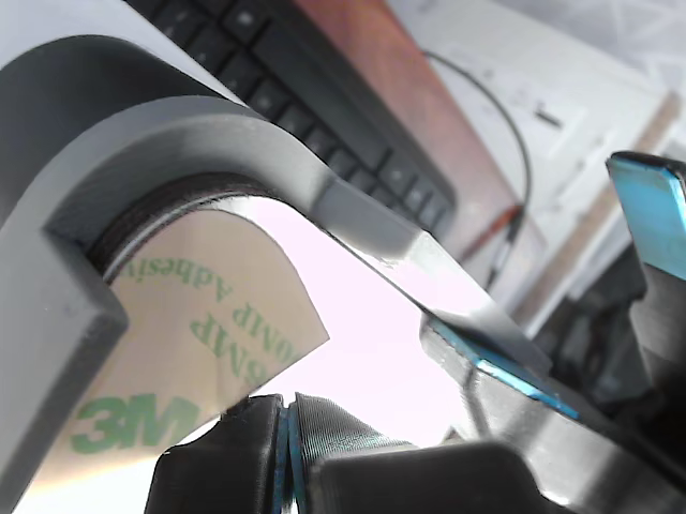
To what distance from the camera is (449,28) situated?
184.9cm

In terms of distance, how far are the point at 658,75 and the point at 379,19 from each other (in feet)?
5.500

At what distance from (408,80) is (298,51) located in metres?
0.147

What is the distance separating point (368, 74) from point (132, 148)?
0.522 m

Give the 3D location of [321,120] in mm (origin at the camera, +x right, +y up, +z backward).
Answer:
(-26, 121, -574)

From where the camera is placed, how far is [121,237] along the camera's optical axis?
0.098 m

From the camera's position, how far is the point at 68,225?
0.307ft

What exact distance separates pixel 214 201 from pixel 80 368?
0.032 metres

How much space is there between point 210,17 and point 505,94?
1.473 meters

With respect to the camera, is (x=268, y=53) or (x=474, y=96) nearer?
(x=268, y=53)

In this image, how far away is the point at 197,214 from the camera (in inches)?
3.98

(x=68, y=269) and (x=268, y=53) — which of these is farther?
(x=268, y=53)

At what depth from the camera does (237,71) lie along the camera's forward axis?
1.603 ft

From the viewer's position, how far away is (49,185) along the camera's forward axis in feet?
0.305

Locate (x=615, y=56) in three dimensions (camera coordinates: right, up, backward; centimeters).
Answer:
(76.3, 63.7, -194.5)

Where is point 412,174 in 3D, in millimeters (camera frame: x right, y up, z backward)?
(55, 95, -700)

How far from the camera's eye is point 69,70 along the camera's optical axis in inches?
4.63

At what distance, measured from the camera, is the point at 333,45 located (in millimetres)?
550

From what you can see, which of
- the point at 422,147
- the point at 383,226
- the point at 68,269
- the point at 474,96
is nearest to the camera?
the point at 68,269

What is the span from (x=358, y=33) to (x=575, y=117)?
1.395 m

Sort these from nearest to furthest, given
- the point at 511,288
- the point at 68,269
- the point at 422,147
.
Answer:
the point at 68,269, the point at 422,147, the point at 511,288

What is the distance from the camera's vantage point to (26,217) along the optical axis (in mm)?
92

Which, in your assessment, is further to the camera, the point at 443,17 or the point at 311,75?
the point at 443,17
